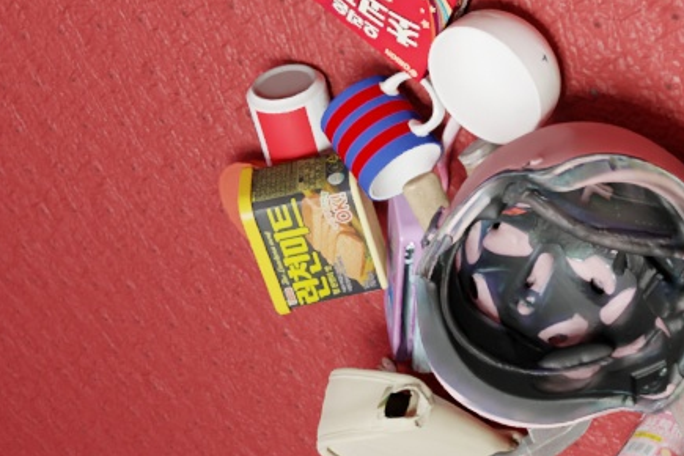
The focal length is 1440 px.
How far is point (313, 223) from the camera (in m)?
1.236
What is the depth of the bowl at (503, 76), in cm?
111.1
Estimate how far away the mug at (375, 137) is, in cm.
120.0
